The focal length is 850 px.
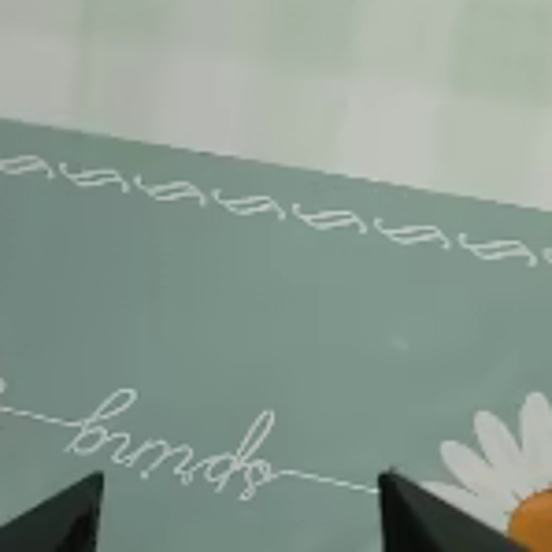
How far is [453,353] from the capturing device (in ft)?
1.202

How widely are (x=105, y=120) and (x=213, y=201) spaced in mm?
59

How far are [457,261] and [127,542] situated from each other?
7.83 inches

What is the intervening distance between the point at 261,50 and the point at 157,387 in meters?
0.153

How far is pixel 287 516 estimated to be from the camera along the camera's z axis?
380 mm

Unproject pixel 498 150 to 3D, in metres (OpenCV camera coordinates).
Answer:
(0.091, -0.051, 0.357)

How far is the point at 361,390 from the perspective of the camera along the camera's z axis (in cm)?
37.1

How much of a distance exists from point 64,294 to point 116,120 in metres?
0.081

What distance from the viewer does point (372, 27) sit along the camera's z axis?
1.172 ft

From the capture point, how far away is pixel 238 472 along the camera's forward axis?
38.1 centimetres

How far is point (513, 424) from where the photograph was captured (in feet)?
1.201

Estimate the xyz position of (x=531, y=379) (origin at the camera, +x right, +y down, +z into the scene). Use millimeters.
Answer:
(108, 44, 364)

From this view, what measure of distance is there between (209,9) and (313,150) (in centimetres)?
7.3

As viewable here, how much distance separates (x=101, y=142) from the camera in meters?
0.374

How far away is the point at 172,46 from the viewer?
1.201ft

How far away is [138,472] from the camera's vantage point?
0.386 metres

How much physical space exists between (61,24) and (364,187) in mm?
148

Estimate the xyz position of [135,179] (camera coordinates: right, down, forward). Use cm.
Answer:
(-6.2, -4.2, 37.4)
